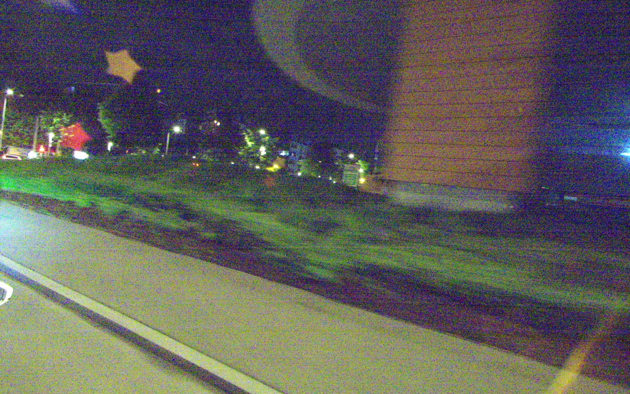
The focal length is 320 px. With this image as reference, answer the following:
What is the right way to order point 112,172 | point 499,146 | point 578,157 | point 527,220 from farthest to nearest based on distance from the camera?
1. point 578,157
2. point 112,172
3. point 499,146
4. point 527,220

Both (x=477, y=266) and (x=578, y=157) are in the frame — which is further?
(x=578, y=157)

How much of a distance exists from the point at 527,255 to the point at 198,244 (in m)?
6.06

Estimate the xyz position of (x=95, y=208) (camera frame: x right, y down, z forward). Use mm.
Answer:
(-6579, 69, 9651)

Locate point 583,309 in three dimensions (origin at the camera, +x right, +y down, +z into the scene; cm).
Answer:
(312, 116, 378)

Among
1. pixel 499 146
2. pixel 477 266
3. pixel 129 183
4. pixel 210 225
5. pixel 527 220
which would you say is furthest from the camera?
pixel 129 183

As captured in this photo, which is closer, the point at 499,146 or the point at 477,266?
the point at 477,266

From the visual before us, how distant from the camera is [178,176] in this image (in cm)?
1219

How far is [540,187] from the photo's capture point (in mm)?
31145

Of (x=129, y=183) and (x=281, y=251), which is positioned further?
(x=129, y=183)

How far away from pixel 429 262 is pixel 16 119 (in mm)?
80835

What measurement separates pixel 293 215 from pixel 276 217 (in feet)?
1.22

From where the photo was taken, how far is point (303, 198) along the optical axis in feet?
27.5

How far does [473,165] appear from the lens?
23.5ft

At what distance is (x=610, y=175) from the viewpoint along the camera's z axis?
1055 inches

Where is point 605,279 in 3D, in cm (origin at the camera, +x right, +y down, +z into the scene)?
(378, 93, 423)

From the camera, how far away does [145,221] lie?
830cm

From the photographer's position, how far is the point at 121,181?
1076cm

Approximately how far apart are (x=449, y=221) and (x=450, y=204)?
1.29m

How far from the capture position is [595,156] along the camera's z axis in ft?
96.0

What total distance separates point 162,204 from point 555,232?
9.04 metres

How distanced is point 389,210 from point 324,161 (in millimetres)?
66317

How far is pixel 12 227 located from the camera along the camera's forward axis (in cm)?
706
